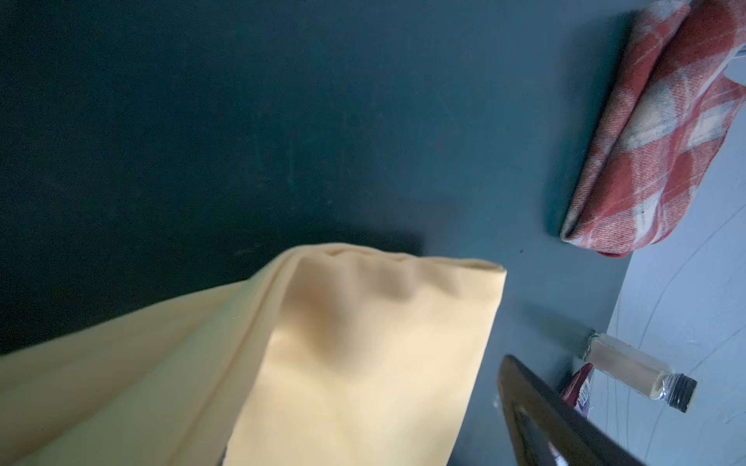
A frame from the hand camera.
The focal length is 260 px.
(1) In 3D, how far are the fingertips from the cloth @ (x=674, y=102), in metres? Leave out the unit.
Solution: 0.306
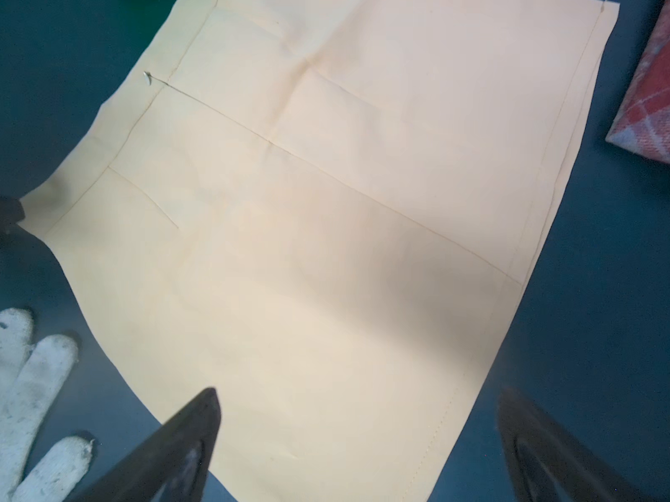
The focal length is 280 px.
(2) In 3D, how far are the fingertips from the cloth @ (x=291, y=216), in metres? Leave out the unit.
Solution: 0.164
